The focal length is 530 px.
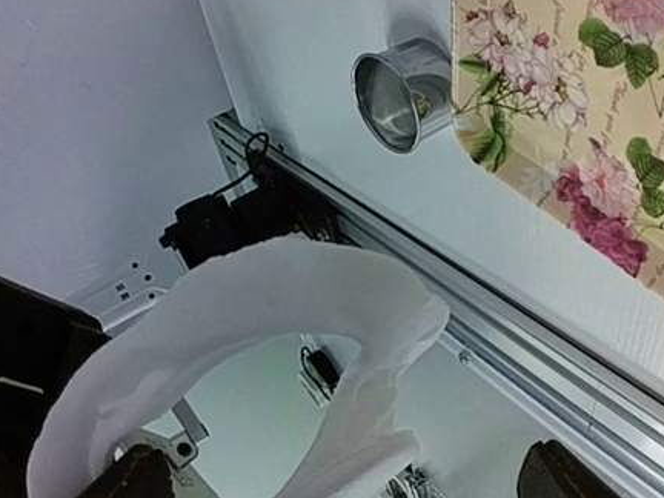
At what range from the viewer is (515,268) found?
0.317 meters

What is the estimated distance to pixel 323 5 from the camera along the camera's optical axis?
35.0 centimetres

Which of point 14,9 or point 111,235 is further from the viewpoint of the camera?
point 111,235

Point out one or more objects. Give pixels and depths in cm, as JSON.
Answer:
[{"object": "dough", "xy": [331, 297], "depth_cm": 10.6}]

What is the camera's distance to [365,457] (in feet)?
0.348

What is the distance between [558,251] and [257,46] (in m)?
0.365

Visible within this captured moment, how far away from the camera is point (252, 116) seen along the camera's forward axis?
63.1cm

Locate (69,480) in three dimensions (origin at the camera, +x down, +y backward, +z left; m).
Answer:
(0.049, -0.094, 0.054)

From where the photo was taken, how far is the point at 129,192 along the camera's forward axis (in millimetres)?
675

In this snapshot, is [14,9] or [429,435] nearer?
[14,9]

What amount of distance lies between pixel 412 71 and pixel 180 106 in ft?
1.551

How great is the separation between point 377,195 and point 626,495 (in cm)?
30.4

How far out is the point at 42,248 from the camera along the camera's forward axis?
640 mm

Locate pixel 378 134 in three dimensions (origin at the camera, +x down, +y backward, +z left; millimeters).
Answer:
(-68, -309, -28)

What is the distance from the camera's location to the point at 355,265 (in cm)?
10.8

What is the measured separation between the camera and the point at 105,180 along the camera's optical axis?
0.649 meters

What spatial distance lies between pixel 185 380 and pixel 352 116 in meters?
0.327

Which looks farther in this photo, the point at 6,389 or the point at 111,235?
the point at 111,235
